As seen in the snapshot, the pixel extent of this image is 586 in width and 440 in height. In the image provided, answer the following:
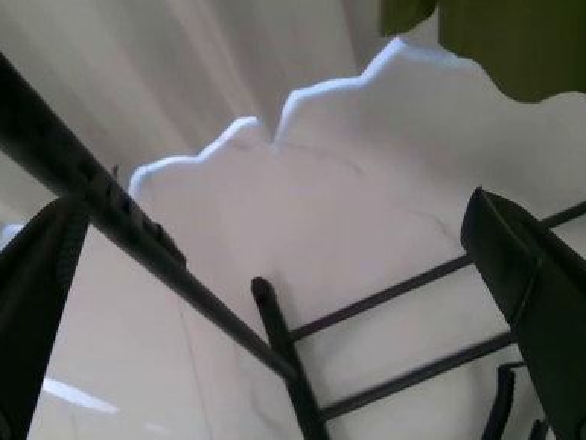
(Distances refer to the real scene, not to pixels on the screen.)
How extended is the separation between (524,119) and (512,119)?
0.021 metres

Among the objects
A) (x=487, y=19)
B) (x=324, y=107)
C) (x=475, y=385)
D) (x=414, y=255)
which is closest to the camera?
(x=487, y=19)

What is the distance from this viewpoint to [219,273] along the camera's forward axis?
1001mm

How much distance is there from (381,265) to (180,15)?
0.590 m

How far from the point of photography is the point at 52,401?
3.072ft

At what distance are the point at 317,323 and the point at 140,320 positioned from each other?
14.31 inches

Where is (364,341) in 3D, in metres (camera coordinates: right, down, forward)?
(0.118, 0.207, 0.859)

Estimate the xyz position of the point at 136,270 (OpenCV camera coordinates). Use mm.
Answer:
(-341, 110, 1046)

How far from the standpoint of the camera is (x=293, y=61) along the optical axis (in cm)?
108.3

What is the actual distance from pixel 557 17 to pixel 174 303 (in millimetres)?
807

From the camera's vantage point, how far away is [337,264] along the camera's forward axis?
948 mm

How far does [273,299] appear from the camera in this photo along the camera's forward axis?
92.0 cm

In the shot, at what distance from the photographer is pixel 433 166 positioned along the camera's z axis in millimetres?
1002

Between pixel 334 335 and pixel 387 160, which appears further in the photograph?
pixel 387 160

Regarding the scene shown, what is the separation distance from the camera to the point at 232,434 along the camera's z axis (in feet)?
2.736

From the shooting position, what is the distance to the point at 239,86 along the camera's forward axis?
101.6 cm

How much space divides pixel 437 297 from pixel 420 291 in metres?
0.028

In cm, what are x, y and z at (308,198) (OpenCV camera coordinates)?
(2.8, -4.4, 103.6)

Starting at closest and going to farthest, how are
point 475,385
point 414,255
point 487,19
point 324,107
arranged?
1. point 487,19
2. point 475,385
3. point 414,255
4. point 324,107

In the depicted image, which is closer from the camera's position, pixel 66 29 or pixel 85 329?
pixel 66 29

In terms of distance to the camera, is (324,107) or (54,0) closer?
(54,0)

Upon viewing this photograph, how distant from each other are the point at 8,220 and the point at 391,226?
895 millimetres

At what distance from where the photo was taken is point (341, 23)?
102.1cm
